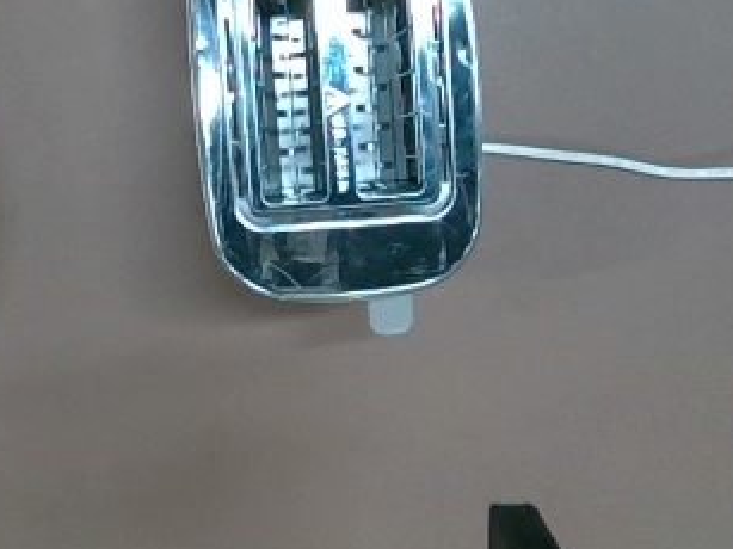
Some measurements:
* **range to the toaster at (337, 103):** 20 inches
* **greater camera distance (the spot at pixel (342, 354), the spot at pixel (356, 120)):** The spot at pixel (342, 354)
* **range to the spot at pixel (120, 99):** 26 inches
* **the spot at pixel (378, 89) observed depth:** 21 inches
* **estimated depth of the spot at pixel (681, 526):** 29 inches
* **the spot at pixel (569, 488) depth estimate:** 29 inches
